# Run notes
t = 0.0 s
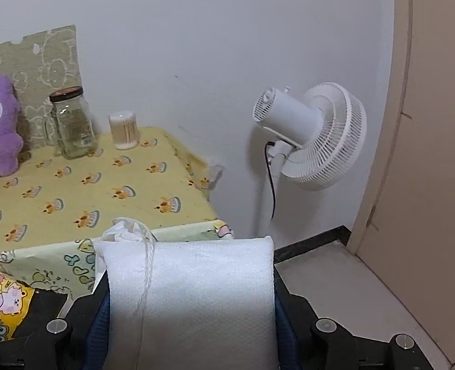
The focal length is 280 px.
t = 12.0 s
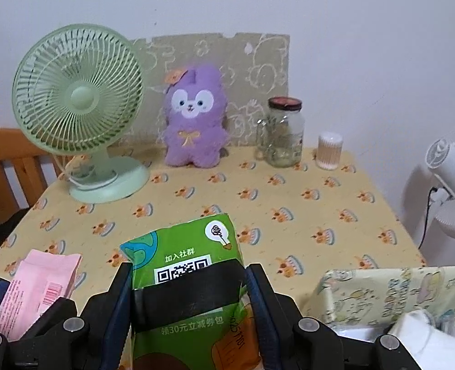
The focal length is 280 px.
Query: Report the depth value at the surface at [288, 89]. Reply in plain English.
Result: Around 0.637 m.
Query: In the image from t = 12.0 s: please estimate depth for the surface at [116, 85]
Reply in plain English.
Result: Estimated at 0.389 m.
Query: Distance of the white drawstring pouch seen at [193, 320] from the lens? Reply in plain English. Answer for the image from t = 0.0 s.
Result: Estimated at 0.086 m.
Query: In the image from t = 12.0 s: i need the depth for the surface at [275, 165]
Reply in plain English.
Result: 0.606 m, roughly.
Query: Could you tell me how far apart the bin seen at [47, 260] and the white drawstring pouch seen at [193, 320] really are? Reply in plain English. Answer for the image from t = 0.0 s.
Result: Just about 0.150 m.
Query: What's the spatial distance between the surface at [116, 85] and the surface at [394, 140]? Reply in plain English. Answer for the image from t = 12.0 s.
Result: Straight line: 0.722 m.
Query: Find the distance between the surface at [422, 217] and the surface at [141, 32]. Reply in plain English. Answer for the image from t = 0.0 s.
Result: About 1.102 m.
